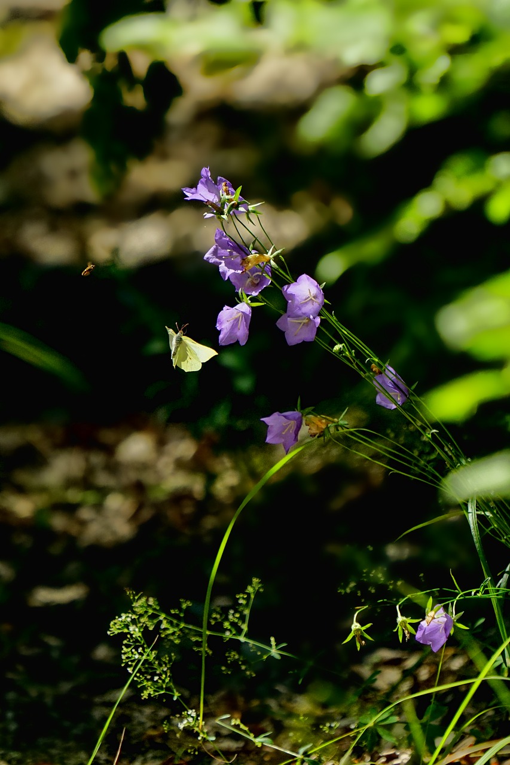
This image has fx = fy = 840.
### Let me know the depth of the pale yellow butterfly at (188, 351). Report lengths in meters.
About 0.694 m from the camera.

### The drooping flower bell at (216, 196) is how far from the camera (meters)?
0.628 m.

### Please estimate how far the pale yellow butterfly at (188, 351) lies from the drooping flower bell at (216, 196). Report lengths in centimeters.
roughly 13.5 cm

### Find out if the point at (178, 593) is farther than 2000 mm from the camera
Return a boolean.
false

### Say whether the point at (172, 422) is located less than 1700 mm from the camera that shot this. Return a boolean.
true

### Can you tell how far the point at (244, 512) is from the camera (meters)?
About 0.861 m.

